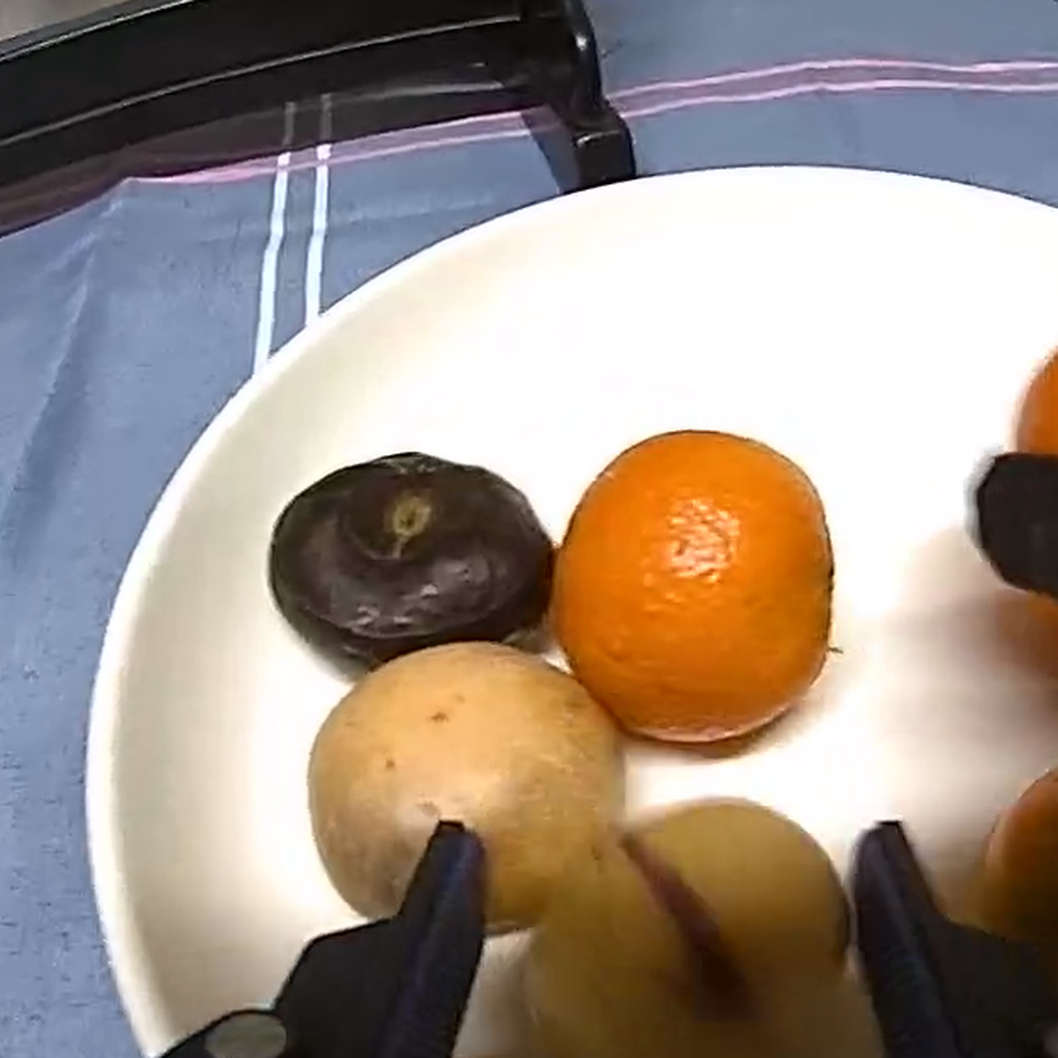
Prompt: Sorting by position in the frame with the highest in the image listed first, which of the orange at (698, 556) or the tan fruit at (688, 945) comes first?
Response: the orange

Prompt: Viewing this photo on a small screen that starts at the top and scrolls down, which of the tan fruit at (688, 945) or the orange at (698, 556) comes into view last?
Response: the tan fruit

